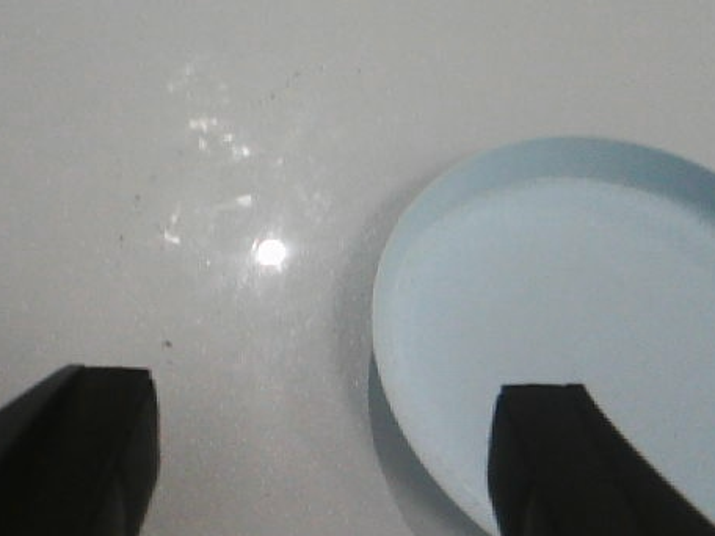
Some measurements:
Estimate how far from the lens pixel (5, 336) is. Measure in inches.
About 11.4 inches
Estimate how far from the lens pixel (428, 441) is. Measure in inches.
About 11.1 inches
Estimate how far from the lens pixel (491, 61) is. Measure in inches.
About 14.9 inches
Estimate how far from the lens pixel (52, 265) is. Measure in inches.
About 12.0 inches
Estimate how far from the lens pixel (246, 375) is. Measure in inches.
About 11.4 inches
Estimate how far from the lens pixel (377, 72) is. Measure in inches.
About 14.5 inches
